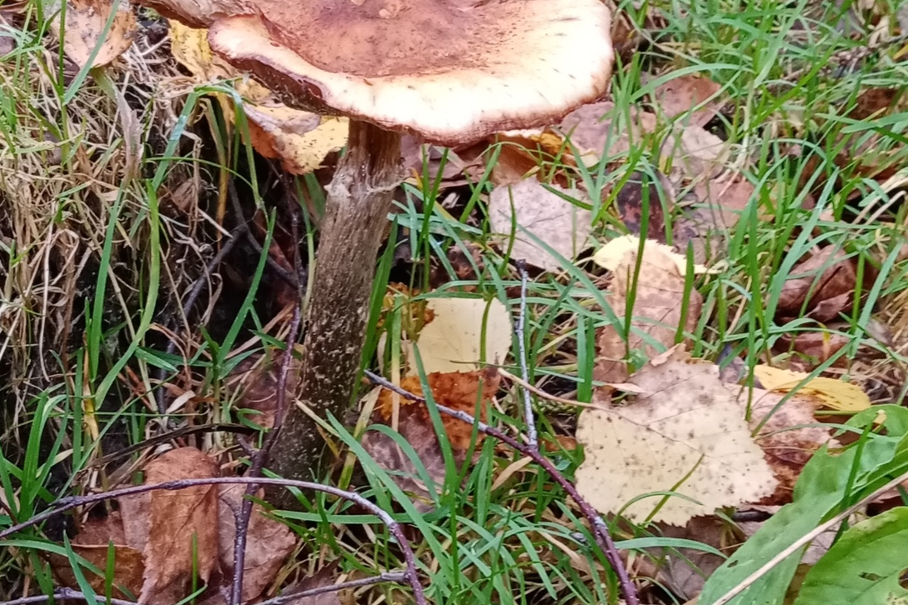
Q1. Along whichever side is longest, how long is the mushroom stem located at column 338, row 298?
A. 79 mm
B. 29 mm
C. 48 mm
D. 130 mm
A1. A.

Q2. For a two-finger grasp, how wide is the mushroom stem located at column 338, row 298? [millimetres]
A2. 13 mm

